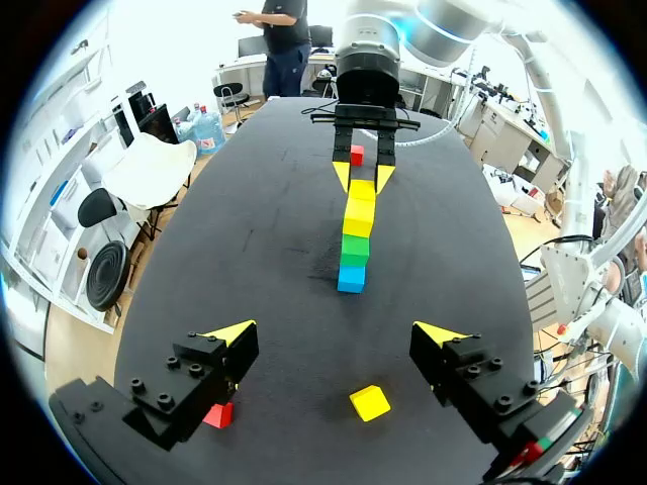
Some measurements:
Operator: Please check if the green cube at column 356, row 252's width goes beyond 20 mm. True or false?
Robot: true
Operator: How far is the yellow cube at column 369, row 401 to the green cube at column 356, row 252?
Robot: It comes to 163 mm.
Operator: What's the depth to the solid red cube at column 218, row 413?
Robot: That's 149 mm.
